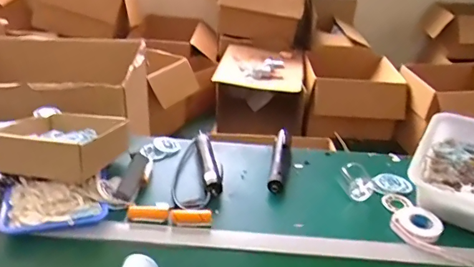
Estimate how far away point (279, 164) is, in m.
0.937
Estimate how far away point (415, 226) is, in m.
0.812
